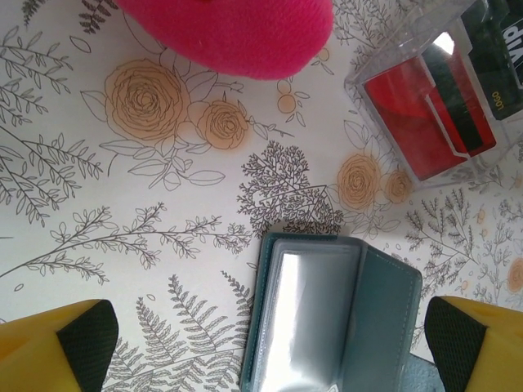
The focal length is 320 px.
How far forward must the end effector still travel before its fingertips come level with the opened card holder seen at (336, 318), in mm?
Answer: 90mm more.
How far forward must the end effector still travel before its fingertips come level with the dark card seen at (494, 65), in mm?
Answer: 157mm more.
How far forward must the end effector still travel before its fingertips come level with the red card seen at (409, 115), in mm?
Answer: 145mm more.
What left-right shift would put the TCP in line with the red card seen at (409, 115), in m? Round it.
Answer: 0.09m right to line up with the red card seen at (409, 115).
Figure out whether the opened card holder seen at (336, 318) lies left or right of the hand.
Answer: Right, that's it.
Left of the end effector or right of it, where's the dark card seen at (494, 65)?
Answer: Right, as far as I can tell.
